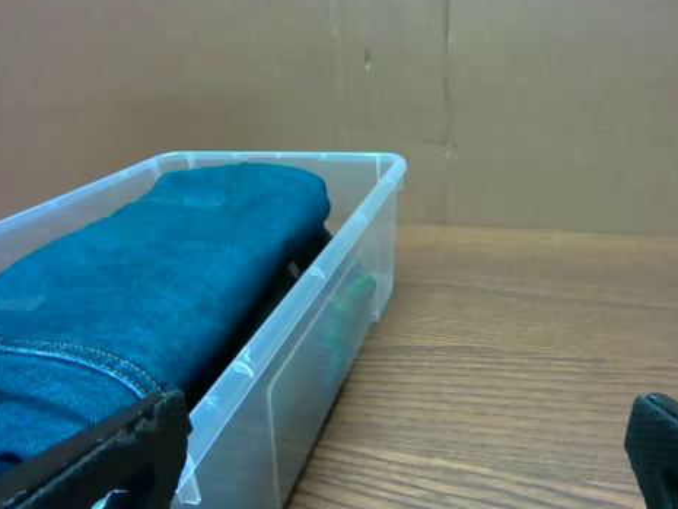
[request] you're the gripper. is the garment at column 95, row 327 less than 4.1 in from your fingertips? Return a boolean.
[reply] False
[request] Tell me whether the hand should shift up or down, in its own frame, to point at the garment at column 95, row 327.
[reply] Down
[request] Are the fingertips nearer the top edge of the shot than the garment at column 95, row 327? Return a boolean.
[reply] False
